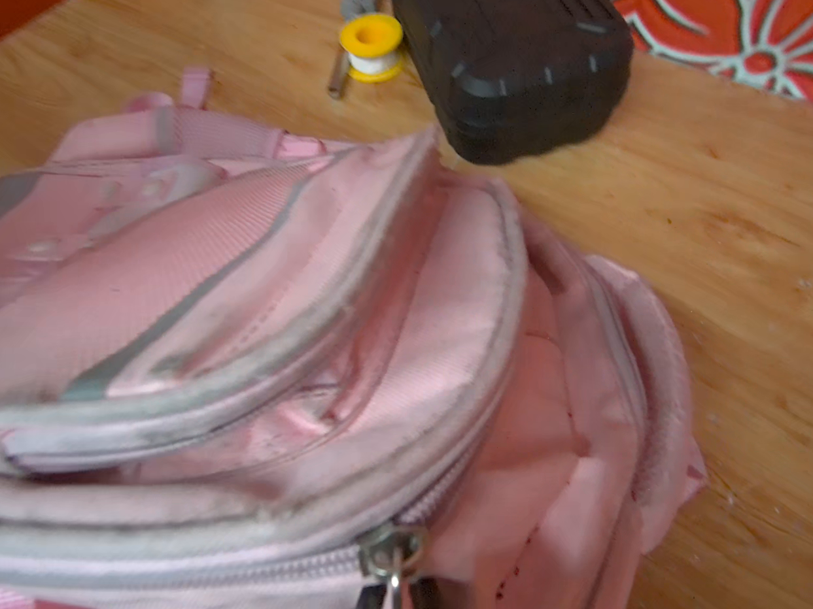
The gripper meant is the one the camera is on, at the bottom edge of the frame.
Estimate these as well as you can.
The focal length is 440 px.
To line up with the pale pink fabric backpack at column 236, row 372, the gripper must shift left.
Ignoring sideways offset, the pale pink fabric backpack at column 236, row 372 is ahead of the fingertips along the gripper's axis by 2.5 centimeters.
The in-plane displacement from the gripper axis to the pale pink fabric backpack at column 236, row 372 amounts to 3.5 centimeters left and 3.9 centimeters up.
